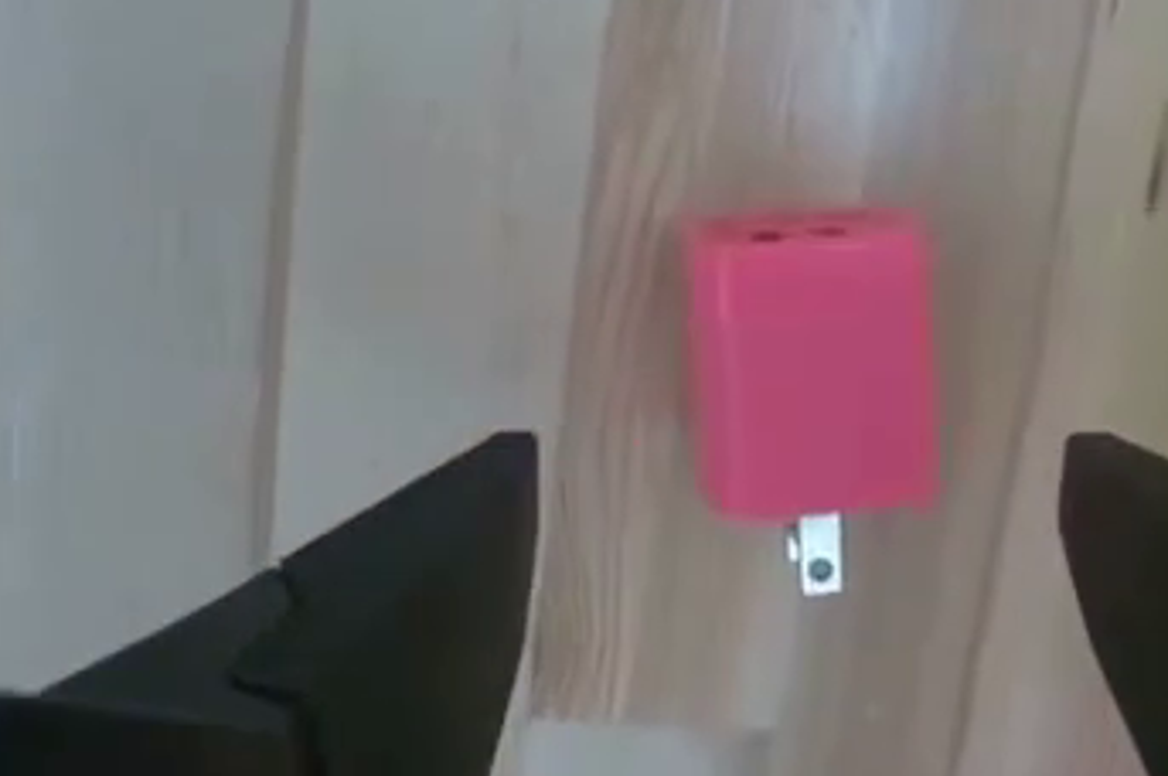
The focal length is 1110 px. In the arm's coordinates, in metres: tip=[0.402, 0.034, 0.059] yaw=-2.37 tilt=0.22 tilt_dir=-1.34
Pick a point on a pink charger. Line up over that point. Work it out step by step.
Pink charger: pixel (815, 365)
Spot straight below the gripper: (746, 373)
Offset right in the picture ≈ 0.009 m
Offset up in the picture ≈ 0.001 m
Picture right, in the arm's axes = (cos(yaw), sin(yaw)) = (cos(-2.37), sin(-2.37)) = (-0.717, -0.697)
Picture up, in the arm's axes = (-sin(yaw), cos(yaw)) = (0.697, -0.717)
Move = offset right * picture right + offset up * picture up = 0.009 * (-0.717, -0.697) + 0.001 * (0.697, -0.717) = (-0.006, -0.007) m
New position = tip + move = (0.402, 0.034) + (-0.006, -0.007) = (0.396, 0.027) m
Length of the move = sqrt((-0.006)^2 + (-0.007)^2) = 0.009 m
Lined up before moving (within 0.02 m)? 0.009 < 0.02, so yes
